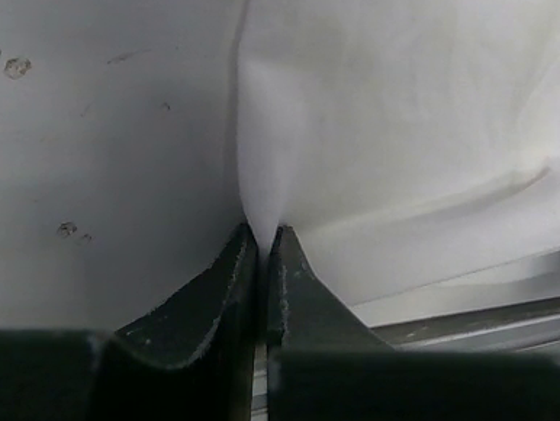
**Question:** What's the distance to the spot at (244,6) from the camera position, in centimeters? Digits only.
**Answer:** 11.7

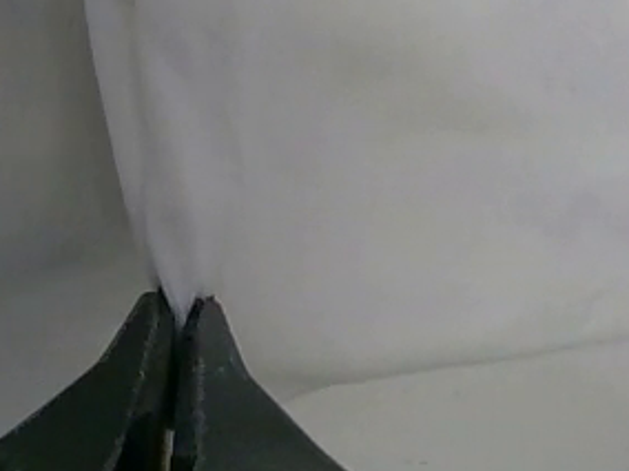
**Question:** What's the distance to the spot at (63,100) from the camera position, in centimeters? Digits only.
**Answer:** 17.9

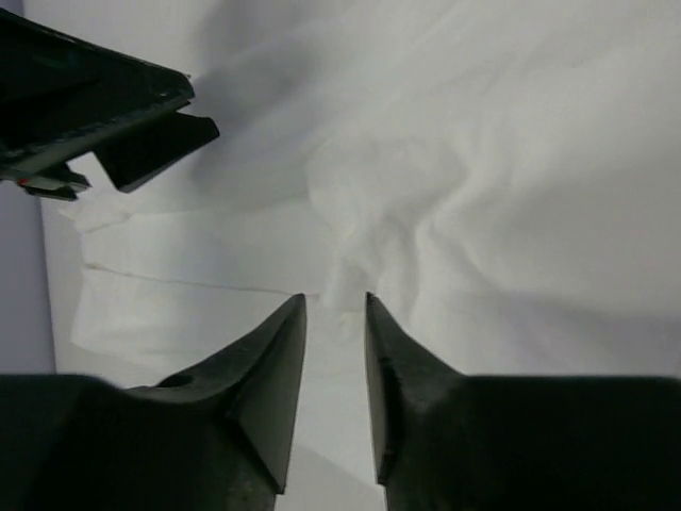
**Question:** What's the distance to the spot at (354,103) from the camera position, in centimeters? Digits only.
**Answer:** 22.6

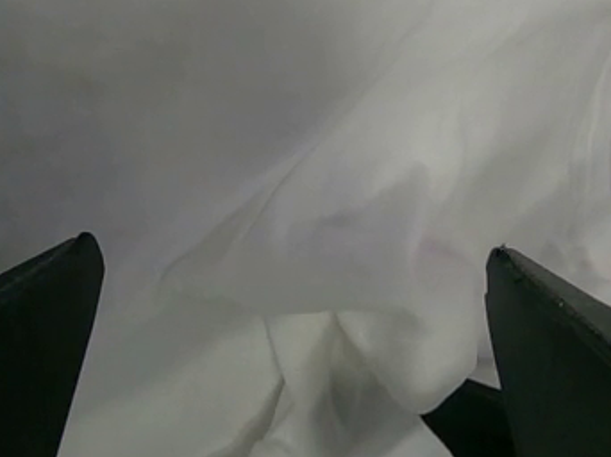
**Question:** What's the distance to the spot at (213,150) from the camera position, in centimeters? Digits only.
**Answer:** 18.2

